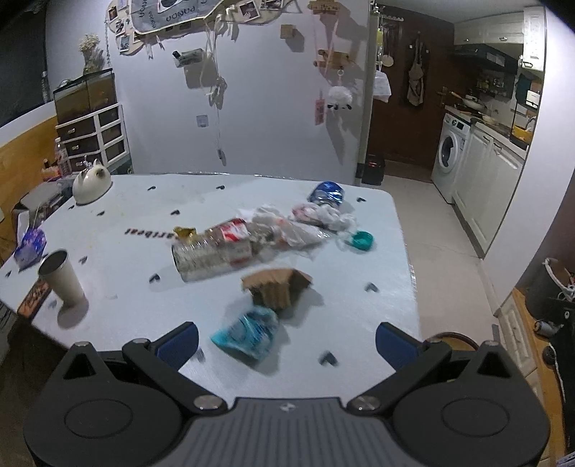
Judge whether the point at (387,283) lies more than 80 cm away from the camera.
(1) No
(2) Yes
(1)
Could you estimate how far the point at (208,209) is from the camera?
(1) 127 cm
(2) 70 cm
(2)
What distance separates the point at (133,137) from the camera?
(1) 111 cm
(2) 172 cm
(1)
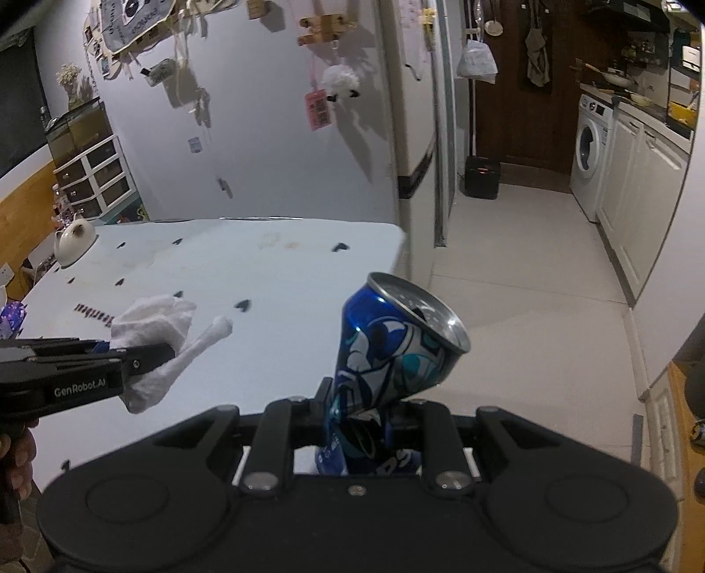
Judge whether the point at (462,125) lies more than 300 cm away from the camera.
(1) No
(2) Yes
(1)
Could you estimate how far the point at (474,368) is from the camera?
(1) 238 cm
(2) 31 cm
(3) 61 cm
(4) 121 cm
(4)
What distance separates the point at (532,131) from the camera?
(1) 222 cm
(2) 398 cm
(1)
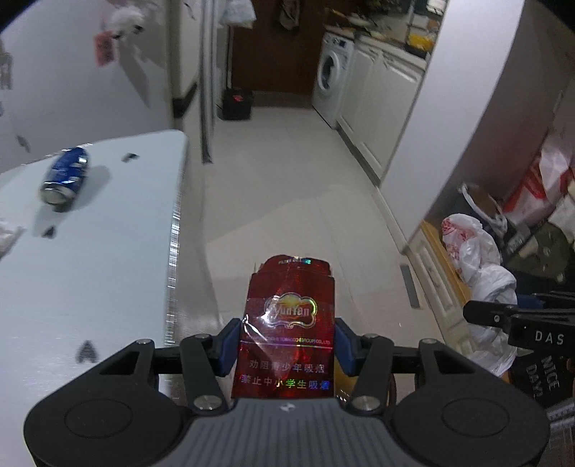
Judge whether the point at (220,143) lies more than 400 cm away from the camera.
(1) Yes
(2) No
(2)
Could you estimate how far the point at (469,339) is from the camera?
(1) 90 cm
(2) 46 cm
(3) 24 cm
(1)
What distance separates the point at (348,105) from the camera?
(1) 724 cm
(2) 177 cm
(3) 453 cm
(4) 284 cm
(2)
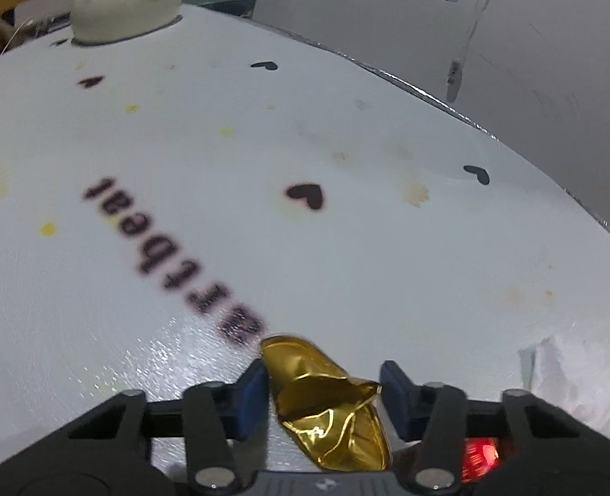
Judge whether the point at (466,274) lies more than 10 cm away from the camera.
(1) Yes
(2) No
(1)
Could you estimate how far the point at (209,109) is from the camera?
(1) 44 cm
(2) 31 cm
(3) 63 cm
(2)
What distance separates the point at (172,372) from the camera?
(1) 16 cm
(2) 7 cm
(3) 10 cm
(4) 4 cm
(1)
